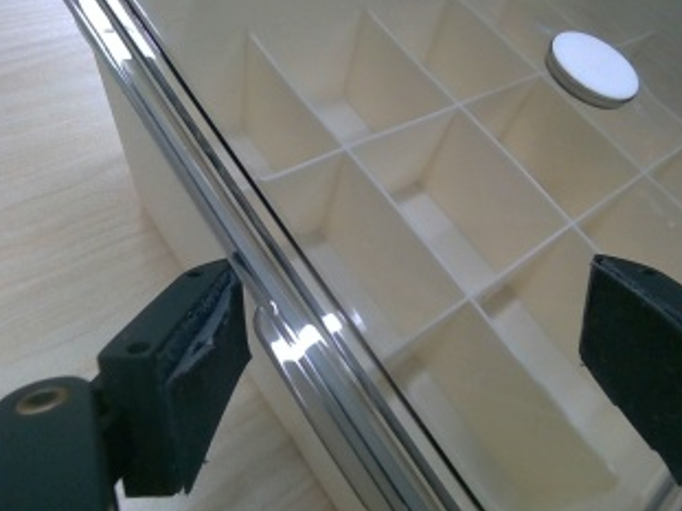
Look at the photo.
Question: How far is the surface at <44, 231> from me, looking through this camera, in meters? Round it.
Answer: 0.17 m

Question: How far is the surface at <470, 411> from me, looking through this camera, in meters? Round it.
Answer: 0.16 m

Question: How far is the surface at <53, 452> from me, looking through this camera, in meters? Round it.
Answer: 0.05 m

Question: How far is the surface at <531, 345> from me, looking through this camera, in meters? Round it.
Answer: 0.19 m

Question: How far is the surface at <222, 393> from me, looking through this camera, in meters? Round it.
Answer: 0.08 m

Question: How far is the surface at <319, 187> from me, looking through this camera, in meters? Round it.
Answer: 0.16 m

